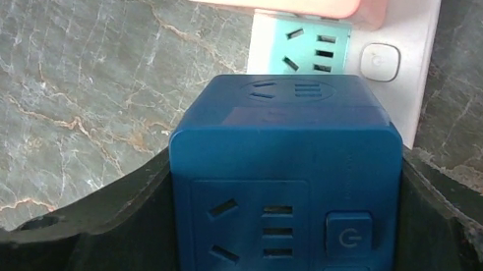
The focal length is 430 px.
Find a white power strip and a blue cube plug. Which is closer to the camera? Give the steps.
White power strip: at (389, 51), depth ≈ 17.2 cm
Blue cube plug: at (287, 141), depth ≈ 10.5 cm
Comparison: 10.5 < 17.2
Answer: blue cube plug
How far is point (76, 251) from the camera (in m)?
0.06
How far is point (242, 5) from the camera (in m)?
0.13
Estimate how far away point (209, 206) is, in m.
0.11
